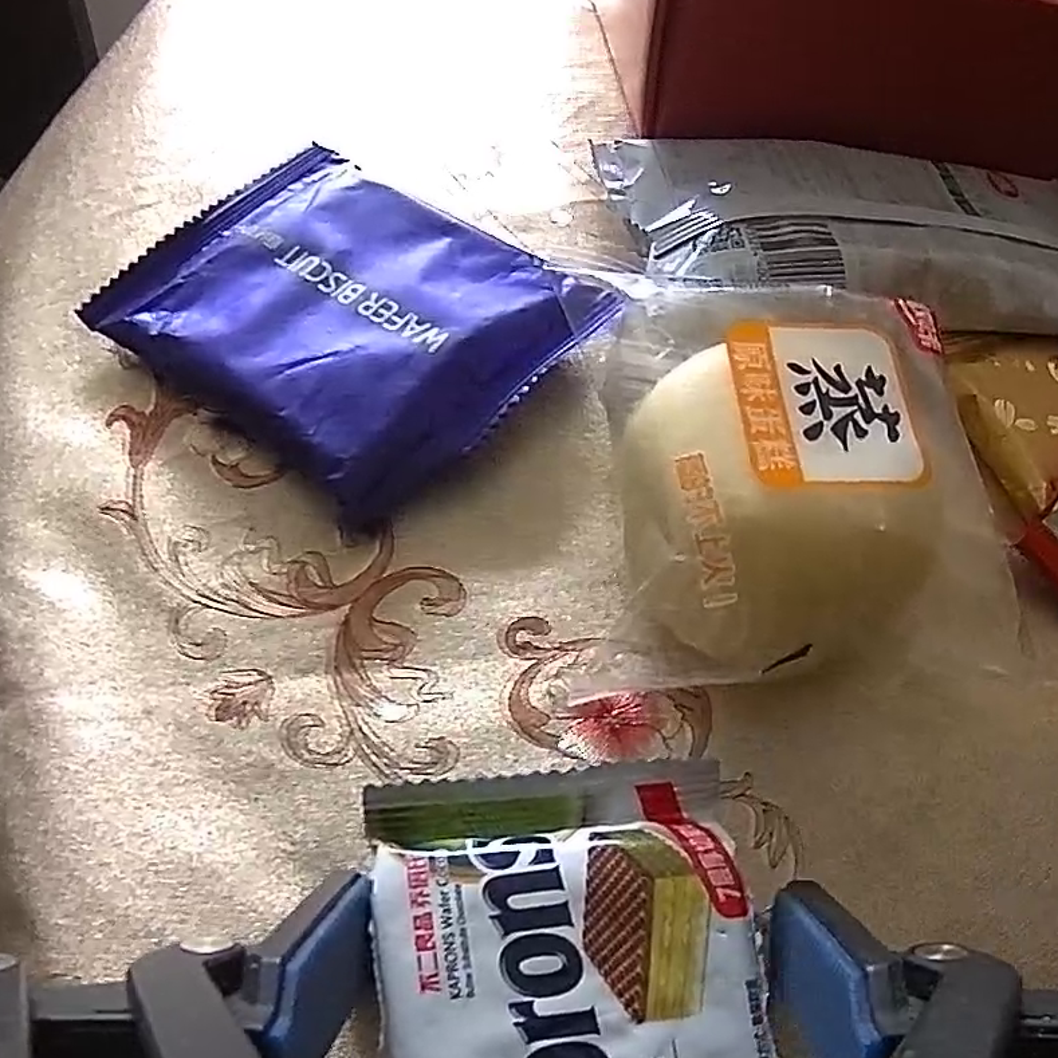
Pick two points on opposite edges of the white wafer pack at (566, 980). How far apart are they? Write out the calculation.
Actual size: about 5.1 cm
Edges: (381, 998), (761, 963)
Size in pixels = sqrt((761 - 381)^2 + (998 - 963)^2) = 382 px
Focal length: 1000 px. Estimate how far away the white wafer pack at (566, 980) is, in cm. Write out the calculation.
Distance = focal length * actual size / size in pixels = 1000 * 5.1 / 382 = 13.4 cm
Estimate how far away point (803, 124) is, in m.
0.22
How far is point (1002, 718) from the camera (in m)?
0.18
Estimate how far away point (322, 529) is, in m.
0.18
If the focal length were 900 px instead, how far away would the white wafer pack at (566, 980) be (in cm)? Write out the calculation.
Distance = focal length * actual size / size in pixels = 900 * 5.1 / 382 = 12.0 cm
